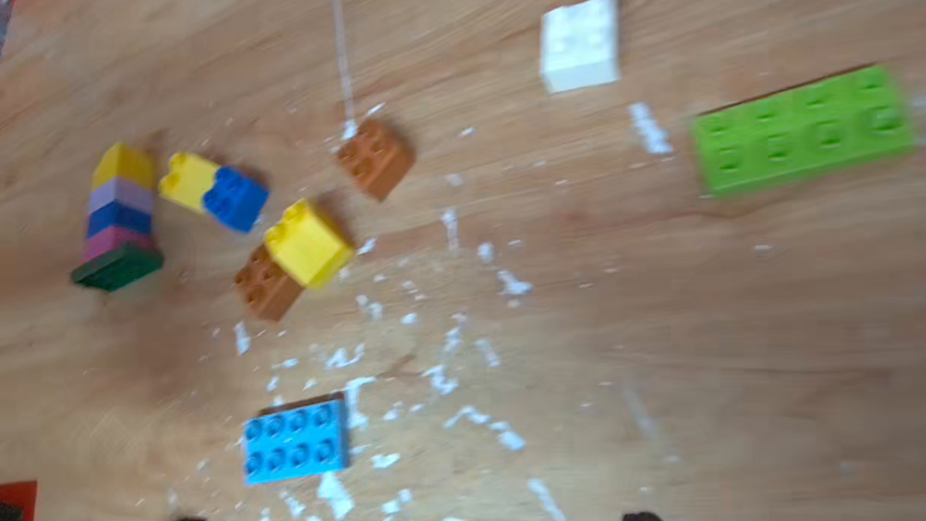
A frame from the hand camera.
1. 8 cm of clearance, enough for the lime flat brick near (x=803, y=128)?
yes
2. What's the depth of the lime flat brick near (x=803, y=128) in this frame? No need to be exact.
around 19 cm
